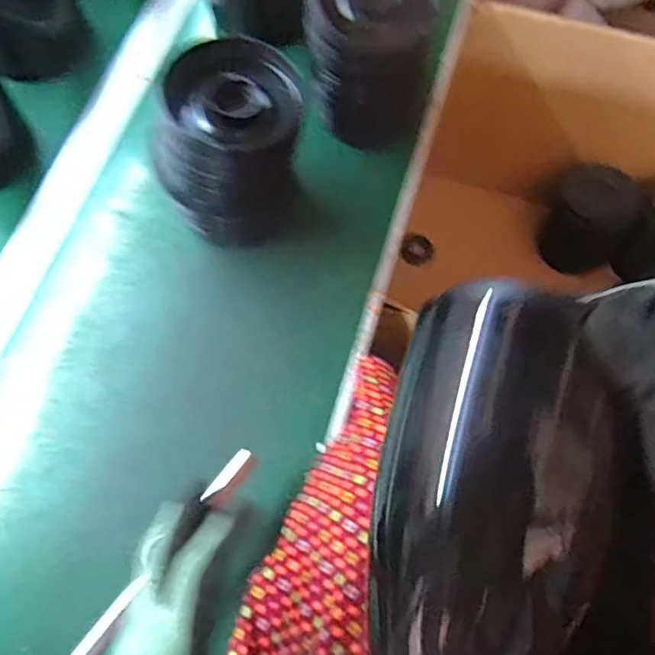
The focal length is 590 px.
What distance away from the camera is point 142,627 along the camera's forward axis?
317mm

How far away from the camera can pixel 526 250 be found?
3.687 ft

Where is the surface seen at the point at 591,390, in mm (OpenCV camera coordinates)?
(122, 29, 274)

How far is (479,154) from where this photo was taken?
1089mm

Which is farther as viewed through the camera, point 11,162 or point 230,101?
point 11,162

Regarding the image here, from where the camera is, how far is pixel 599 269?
3.393ft

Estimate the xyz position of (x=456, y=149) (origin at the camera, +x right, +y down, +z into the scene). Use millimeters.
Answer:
(242, -335, 1110)

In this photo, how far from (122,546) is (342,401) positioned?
0.234 meters

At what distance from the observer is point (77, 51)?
72.6cm

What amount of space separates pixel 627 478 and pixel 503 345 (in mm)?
84

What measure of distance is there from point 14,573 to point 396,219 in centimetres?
49.1

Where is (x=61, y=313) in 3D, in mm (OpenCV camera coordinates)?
(-266, -14, 591)

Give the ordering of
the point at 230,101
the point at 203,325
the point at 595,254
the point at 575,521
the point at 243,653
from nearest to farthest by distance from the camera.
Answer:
the point at 575,521 < the point at 243,653 < the point at 230,101 < the point at 203,325 < the point at 595,254

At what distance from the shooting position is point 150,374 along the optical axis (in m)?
0.569

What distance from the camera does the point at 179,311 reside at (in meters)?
0.591

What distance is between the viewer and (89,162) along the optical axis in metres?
0.653

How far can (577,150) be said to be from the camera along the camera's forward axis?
3.189 feet

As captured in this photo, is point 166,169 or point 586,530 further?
point 166,169

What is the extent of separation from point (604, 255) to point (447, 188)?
1.070ft

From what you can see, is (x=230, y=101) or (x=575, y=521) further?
(x=230, y=101)

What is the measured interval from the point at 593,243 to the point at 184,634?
937 mm

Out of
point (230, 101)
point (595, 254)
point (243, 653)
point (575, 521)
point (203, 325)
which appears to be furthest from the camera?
point (595, 254)

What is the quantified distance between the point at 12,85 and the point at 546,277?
2.982 ft
